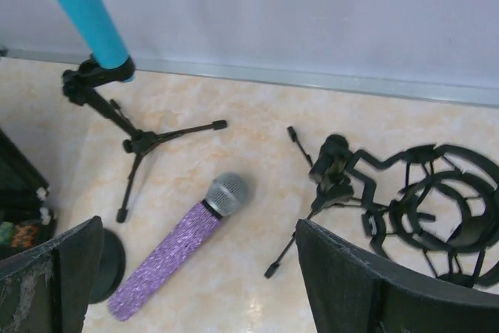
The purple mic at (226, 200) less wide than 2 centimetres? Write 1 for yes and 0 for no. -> 0
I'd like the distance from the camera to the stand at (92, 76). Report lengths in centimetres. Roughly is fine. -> 32 centimetres
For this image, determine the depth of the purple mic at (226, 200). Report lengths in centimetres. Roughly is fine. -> 39 centimetres
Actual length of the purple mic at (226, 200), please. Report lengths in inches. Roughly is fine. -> 9 inches
